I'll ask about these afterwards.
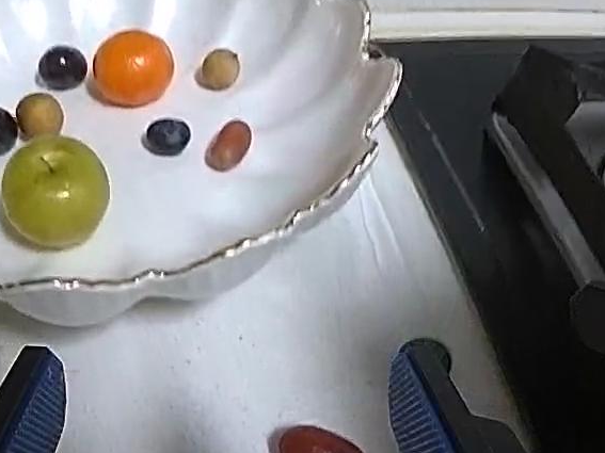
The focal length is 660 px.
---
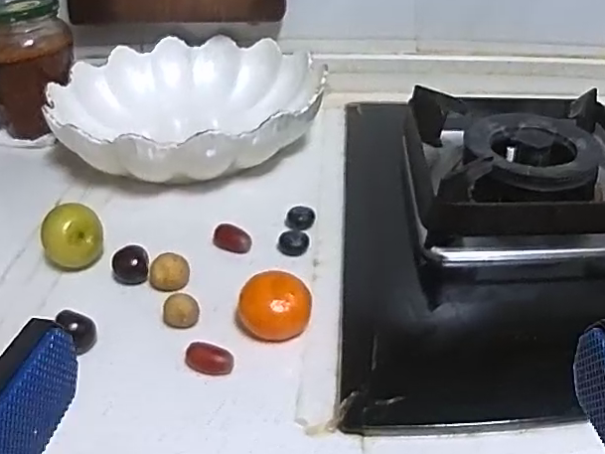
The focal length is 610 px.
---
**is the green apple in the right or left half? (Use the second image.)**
left

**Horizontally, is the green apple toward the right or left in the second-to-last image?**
left

